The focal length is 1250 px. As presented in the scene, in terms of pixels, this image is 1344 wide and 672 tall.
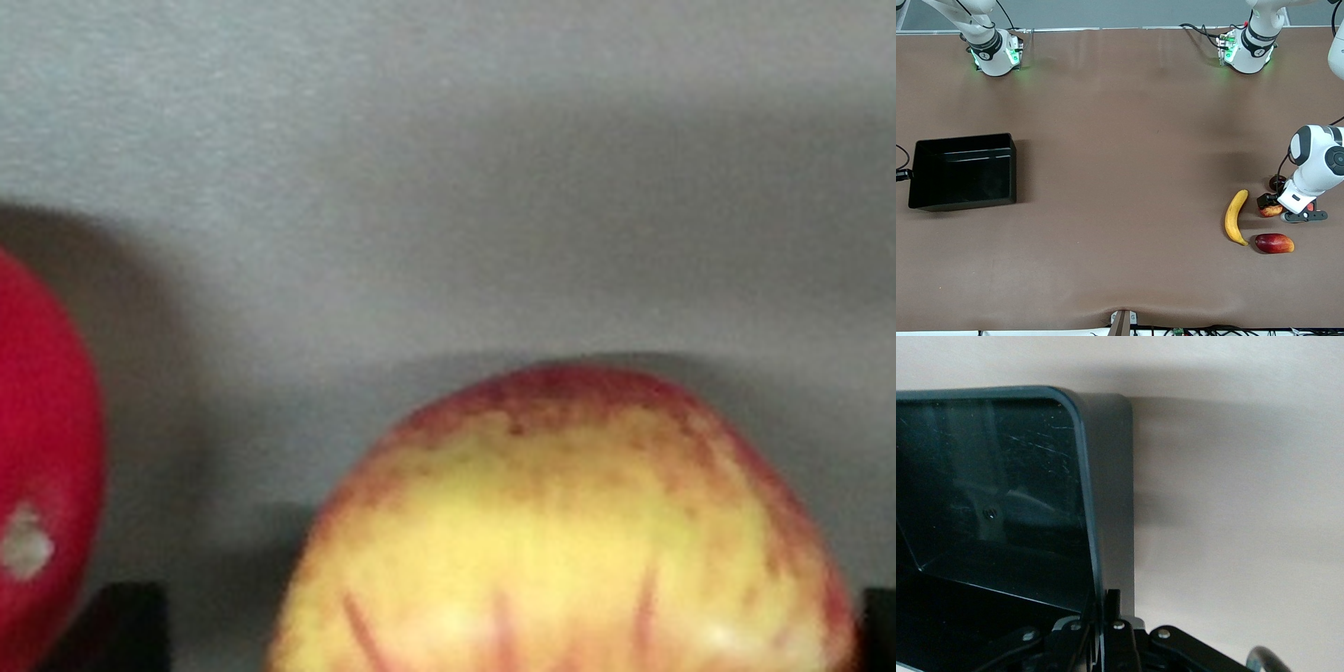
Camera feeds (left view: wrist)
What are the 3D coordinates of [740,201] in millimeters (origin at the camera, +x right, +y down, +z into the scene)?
(43, -20, 178)

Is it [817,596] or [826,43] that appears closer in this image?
[817,596]

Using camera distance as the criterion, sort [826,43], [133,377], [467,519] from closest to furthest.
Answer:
[467,519] → [826,43] → [133,377]

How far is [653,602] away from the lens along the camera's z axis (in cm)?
12.4

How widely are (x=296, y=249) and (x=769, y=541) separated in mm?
87

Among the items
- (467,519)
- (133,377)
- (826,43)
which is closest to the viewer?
(467,519)

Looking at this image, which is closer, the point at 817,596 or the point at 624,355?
the point at 817,596

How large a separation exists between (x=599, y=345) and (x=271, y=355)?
49 mm

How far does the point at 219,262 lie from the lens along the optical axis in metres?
0.19

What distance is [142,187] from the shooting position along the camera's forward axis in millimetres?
188

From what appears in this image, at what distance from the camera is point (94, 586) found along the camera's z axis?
198 mm

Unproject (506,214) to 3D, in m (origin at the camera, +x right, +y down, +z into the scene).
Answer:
(0.009, -0.018, 0.183)

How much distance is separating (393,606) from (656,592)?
0.03m

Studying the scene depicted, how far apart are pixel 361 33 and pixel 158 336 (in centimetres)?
5.4

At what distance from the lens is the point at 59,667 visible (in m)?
0.14

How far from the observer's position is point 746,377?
18.2 centimetres

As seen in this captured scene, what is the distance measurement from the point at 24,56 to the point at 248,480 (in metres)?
0.07

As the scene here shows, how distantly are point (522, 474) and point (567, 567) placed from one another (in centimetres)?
1.2

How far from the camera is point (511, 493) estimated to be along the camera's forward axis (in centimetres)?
13.1

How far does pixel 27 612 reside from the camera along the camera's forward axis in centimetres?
15.5

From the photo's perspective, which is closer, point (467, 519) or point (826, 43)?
point (467, 519)

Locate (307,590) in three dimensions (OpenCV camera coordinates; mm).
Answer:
(-15, 27, 139)

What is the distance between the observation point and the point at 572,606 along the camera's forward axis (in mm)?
124
